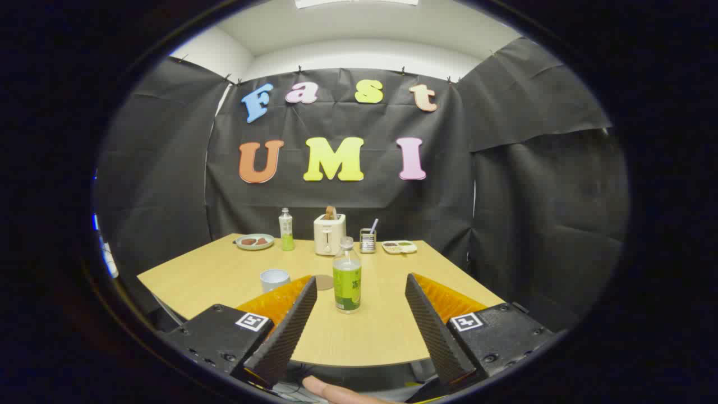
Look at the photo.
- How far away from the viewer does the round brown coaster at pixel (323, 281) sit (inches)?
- 19.9 in.
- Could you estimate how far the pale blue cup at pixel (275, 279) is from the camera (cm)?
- 36.9 cm.
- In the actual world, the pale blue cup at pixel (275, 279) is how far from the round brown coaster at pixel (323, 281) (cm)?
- 17.6 cm.
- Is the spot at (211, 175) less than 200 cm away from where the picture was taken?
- Yes.
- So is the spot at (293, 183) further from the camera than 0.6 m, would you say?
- Yes.
